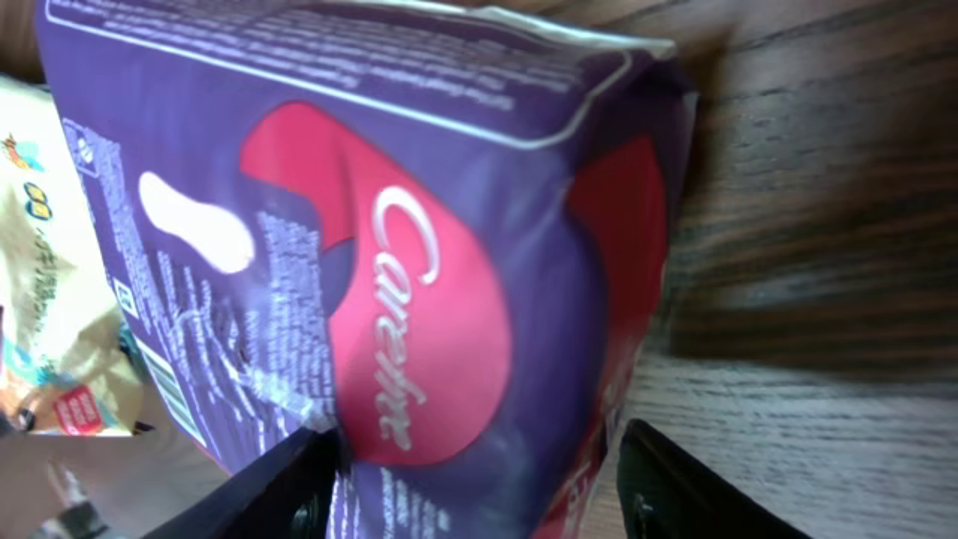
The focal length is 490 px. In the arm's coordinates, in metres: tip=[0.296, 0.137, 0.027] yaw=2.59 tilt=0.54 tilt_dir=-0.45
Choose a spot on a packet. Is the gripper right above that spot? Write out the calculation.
Packet: pixel (71, 390)
Where the gripper would land: (552, 345)
Error right in the picture: about -0.267 m
Error up in the picture: about -0.112 m
Picture right, in the arm's axes = (cos(yaw), sin(yaw)) = (cos(2.59), sin(2.59)) = (-0.852, 0.524)
Picture up, in the arm's axes = (-sin(yaw), cos(yaw)) = (-0.524, -0.852)
Move = error right * picture right + error up * picture up = -0.267 * (-0.852, 0.524) + (-0.112) * (-0.524, -0.852) = (0.286, -0.044) m
New position = tip + move = (0.296, 0.137) + (0.286, -0.044) = (0.582, 0.093) m
Length of the move = sqrt(0.286^2 + (-0.044)^2) = 0.289 m
Lined up (within 0.02 m)? 0.289 >= 0.02, so no
